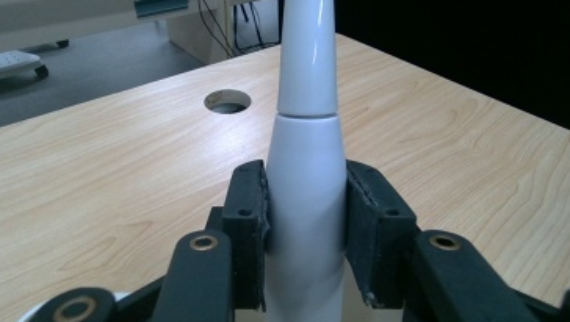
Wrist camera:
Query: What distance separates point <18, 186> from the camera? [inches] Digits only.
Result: 9.7
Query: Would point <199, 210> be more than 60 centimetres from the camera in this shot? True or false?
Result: False.
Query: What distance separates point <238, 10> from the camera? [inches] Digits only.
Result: 77.5
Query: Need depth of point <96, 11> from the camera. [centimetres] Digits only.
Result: 115.4
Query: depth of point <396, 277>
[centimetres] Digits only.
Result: 7.7
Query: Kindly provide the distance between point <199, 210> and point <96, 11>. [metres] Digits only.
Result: 1.225
